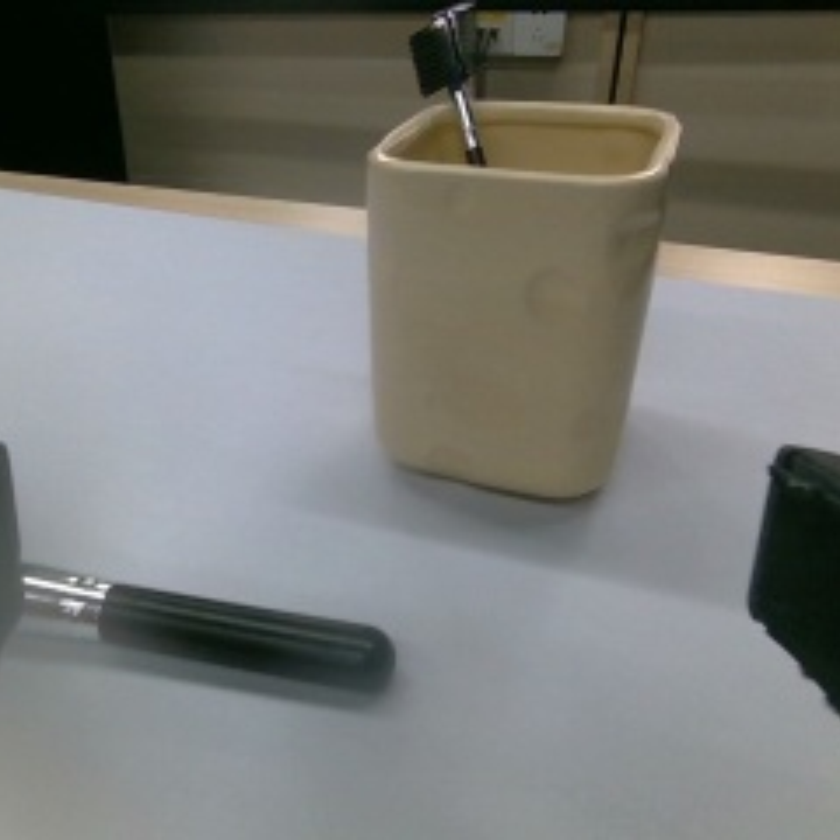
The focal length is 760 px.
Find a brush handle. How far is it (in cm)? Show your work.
Pixel: (239, 635)
Edges: (99, 612), (393, 663)
Apparent size = sqrt((393 - 99)**2 + (663 - 612)**2) = 298 px
True size ~ 8.0 cm
Depth = focal length * true size / apparent size = 760 * 8.0 / 298 = 20.4 cm
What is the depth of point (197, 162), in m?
1.735
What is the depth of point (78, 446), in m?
0.296
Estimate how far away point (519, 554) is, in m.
0.233
